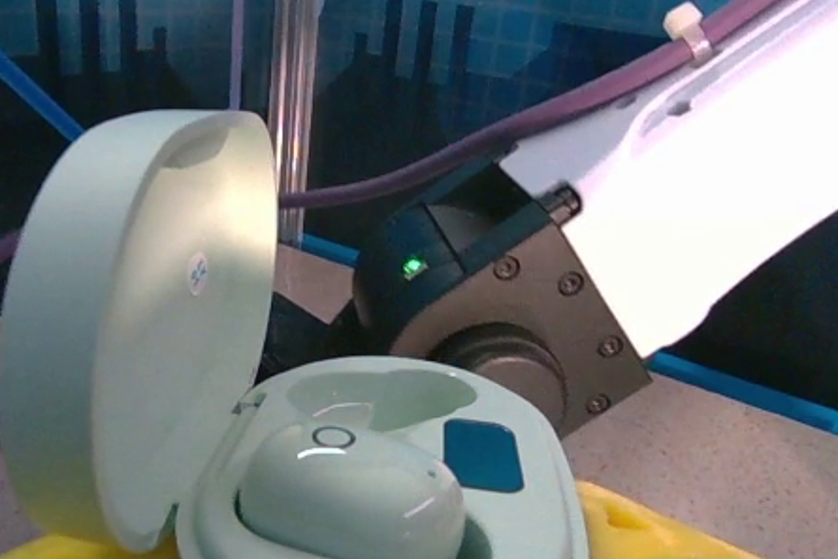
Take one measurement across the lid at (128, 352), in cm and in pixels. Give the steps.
Real span ≈ 4.2 cm
Edge pixels: (97, 539), (168, 112)
Span in the image = sqrt((168 - 97)^2 + (539 - 112)^2) = 433 px
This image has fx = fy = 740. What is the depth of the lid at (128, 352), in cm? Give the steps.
Distance from the camera = focal length * real span / span in the image = 740 * 4.2 / 433 = 7.2 cm
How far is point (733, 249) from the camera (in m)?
0.184
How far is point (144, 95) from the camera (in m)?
0.739
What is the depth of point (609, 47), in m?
0.700
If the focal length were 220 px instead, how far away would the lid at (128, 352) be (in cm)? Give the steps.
Distance from the camera = focal length * real span / span in the image = 220 * 4.2 / 433 = 2.1 cm
